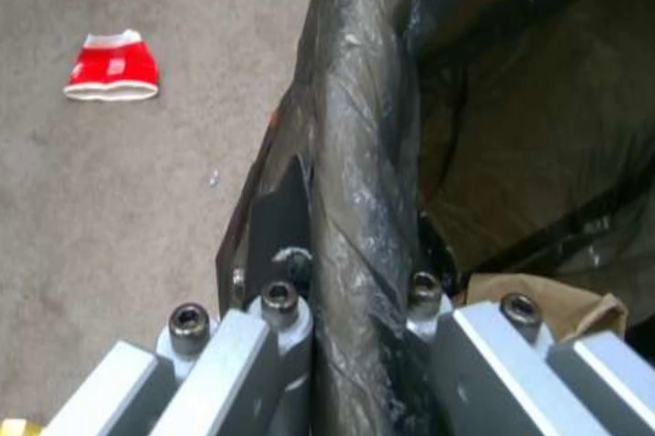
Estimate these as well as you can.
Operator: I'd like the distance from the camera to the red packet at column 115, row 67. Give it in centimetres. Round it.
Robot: 78 cm
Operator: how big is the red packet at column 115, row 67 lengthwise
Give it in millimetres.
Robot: 143 mm
